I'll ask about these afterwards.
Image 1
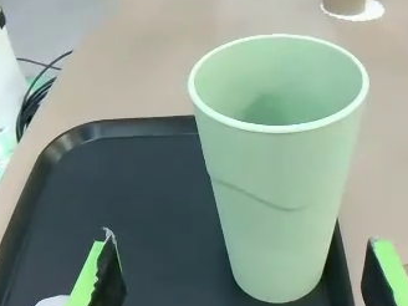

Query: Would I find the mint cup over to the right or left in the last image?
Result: right
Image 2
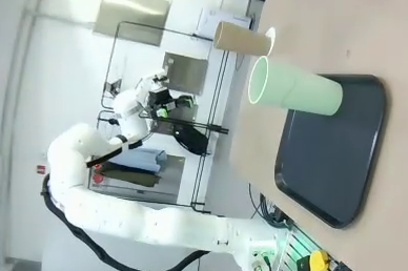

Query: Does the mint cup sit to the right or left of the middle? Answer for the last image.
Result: right
